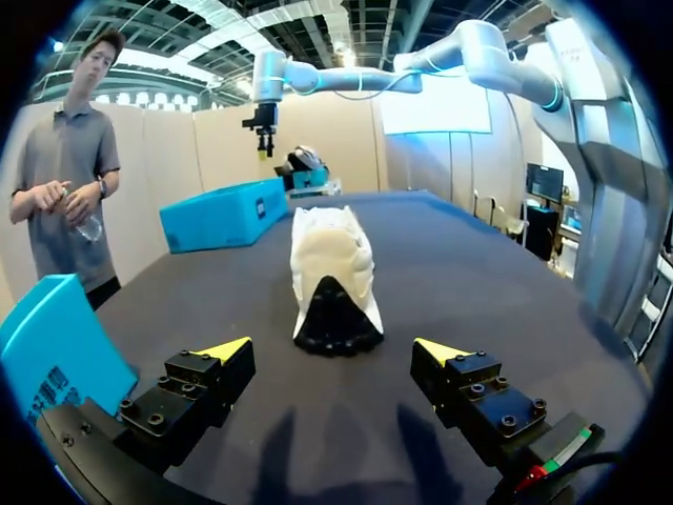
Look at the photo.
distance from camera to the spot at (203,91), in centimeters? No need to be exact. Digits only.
393
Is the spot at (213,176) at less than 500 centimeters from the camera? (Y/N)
Y
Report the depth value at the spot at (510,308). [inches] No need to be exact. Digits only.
9
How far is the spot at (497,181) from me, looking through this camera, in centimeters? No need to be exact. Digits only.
182
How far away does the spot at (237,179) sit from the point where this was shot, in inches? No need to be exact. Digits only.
96
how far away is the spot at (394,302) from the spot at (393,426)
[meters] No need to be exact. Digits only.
0.16
